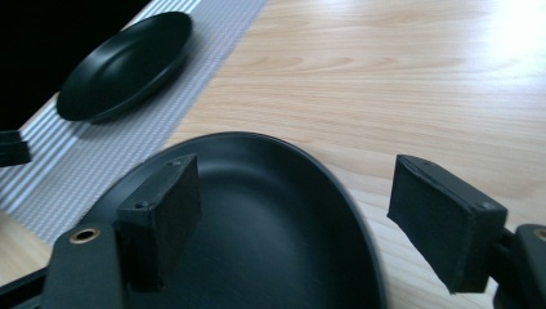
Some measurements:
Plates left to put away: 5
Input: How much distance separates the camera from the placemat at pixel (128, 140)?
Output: 30.4 cm.
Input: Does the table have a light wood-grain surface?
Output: Yes, it does.
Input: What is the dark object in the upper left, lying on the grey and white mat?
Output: It is a black plate.
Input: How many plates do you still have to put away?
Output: I still have 5 plates to put away.
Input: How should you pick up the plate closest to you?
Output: Grip it gently by the rim and keep it level as you lift it.
